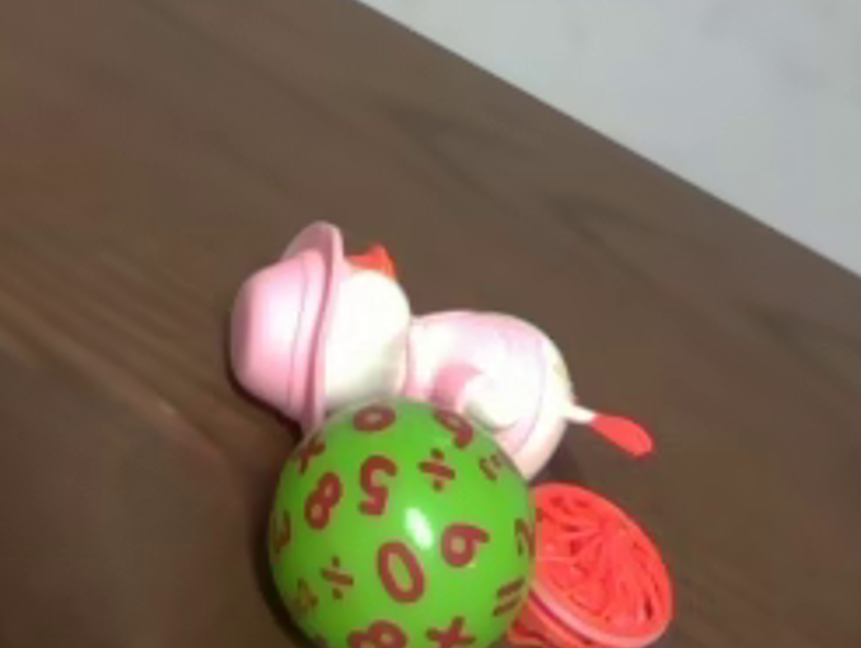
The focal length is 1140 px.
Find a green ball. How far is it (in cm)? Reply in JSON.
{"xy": [400, 530], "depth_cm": 25.2}
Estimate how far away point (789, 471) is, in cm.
44.5
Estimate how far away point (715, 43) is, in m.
0.587
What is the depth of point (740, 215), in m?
0.621
